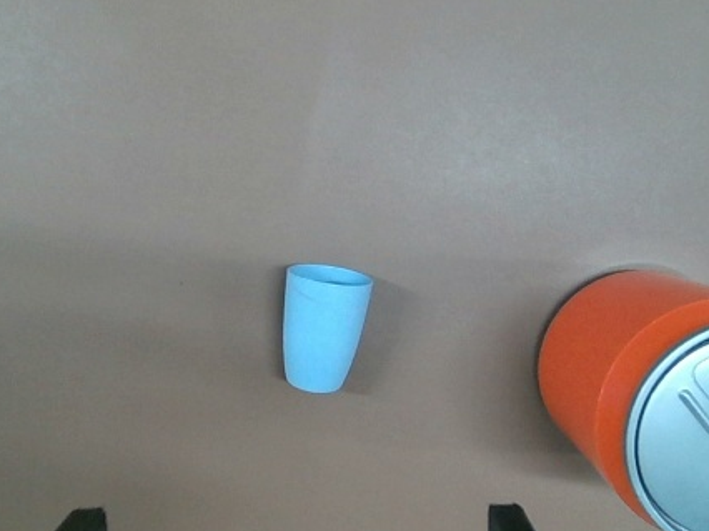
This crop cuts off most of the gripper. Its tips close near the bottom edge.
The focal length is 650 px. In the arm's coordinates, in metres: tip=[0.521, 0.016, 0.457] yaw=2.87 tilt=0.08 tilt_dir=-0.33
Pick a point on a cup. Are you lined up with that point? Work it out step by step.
Cup: pixel (328, 297)
Going straight down, the gripper lands at: (362, 297)
Error right in the image ≈ -0.029 m
Error up in the image ≈ 0.003 m
Image right, in the arm's axes = (cos(yaw), sin(yaw)) = (cos(2.87), sin(2.87)) = (-0.963, 0.268)
Image up, in the arm's axes = (-sin(yaw), cos(yaw)) = (-0.268, -0.963)
Move = error right * image right + error up * image up = -0.029 * (-0.963, 0.268) + 0.003 * (-0.268, -0.963) = (0.027, -0.011) m
New position = tip + move = (0.521, 0.016) + (0.027, -0.011) = (0.548, 0.005) m
Length of the move = sqrt(0.027^2 + (-0.011)^2) = 0.029 m
Lined up (within 0.02 m)? 0.029 >= 0.02, so no
